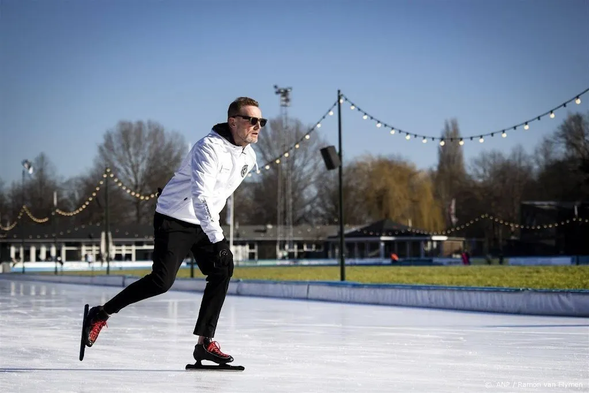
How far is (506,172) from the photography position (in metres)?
79.1

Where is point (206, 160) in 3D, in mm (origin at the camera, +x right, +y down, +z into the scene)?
(-551, -226, 4961)

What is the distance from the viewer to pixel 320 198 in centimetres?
7569

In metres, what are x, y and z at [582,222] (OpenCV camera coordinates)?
(21.61, 1.94, 59.66)

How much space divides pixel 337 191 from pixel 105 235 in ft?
96.1

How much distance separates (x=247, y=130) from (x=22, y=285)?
24195mm

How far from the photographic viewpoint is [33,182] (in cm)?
7550

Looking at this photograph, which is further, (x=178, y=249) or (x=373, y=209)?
(x=373, y=209)

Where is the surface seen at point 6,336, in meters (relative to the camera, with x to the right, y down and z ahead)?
(-2.82, 1.37, 7.79)

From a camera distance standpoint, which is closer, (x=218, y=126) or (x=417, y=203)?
(x=218, y=126)

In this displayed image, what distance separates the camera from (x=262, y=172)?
7438 cm

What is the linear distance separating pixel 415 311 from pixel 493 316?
1.56 m

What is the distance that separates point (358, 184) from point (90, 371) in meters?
68.0

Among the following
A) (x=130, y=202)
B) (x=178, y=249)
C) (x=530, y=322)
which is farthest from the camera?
(x=130, y=202)

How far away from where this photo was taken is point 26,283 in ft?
101

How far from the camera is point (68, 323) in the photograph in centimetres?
976

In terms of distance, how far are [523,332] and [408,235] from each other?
63900 mm

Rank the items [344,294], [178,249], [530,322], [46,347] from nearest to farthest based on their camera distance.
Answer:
[178,249] → [46,347] → [530,322] → [344,294]

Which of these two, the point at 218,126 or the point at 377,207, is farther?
the point at 377,207

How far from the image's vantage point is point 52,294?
19.2 meters

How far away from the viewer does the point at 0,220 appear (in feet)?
245

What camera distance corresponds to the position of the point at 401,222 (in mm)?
73938

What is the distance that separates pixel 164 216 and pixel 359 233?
6943 cm
